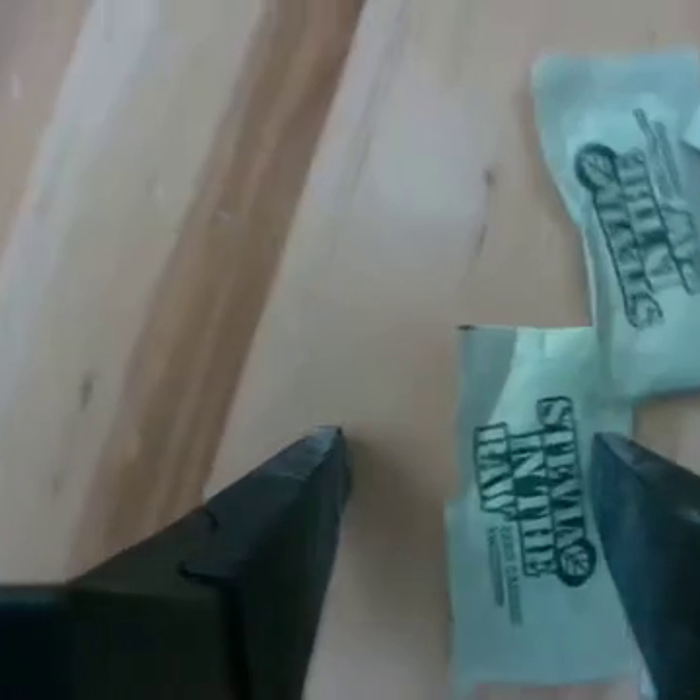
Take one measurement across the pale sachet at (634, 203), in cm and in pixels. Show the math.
Real span ~ 5.9 cm
Edge pixels: (614, 59), (662, 394)
Apparent span = sqrt((662 - 614)**2 + (394 - 59)**2) = 338 px
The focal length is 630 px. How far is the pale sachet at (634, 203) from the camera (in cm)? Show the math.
Depth = focal length * real span / apparent span = 630 * 5.9 / 338 = 11.0 cm
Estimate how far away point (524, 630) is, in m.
0.107
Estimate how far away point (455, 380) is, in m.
0.107
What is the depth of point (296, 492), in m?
0.081
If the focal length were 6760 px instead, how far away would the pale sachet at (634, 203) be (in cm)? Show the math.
Depth = focal length * real span / apparent span = 6760 * 5.9 / 338 = 118.0 cm
